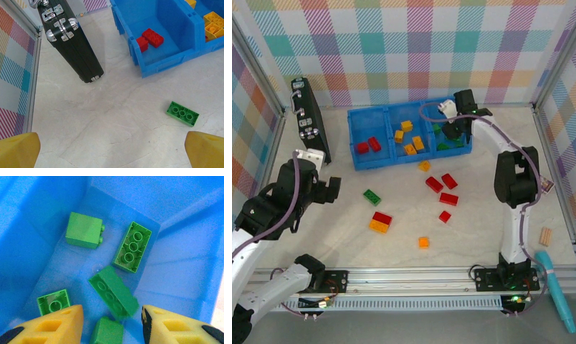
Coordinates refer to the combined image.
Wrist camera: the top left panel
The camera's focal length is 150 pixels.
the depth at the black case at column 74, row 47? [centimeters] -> 29.5 centimeters
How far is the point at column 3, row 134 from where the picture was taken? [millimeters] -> 401 millimeters
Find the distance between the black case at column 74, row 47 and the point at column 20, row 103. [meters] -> 0.335 meters
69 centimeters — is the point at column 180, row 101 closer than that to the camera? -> Yes
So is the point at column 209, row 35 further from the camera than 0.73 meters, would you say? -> No
